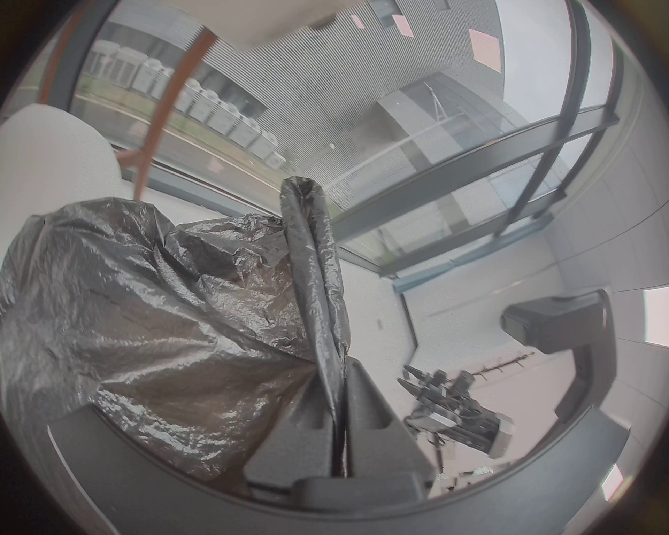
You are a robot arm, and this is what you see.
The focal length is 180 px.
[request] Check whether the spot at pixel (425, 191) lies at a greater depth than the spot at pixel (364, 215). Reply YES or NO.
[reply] NO
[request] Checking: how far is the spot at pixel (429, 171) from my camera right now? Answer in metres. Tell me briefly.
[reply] The spot at pixel (429, 171) sits 0.779 metres from the camera.
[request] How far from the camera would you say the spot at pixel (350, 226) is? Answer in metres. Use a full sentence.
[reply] The camera depth at the spot at pixel (350, 226) is 1.064 metres.
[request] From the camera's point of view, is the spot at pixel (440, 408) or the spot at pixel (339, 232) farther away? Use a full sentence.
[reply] Between the spot at pixel (339, 232) and the spot at pixel (440, 408), the one lying at greater depth is the spot at pixel (339, 232).
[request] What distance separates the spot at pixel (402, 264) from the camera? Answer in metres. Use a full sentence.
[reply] The spot at pixel (402, 264) is at a depth of 2.261 metres.
